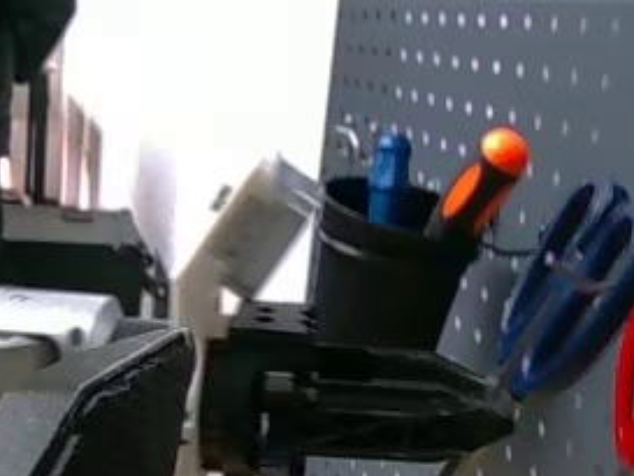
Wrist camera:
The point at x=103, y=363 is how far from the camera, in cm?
9.0 centimetres
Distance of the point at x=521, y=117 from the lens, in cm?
46.6 centimetres
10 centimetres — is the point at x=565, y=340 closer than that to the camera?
no
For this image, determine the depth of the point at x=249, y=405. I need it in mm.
299 millimetres
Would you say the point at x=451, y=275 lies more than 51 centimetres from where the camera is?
no
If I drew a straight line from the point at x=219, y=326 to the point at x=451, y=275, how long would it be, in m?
0.128 metres
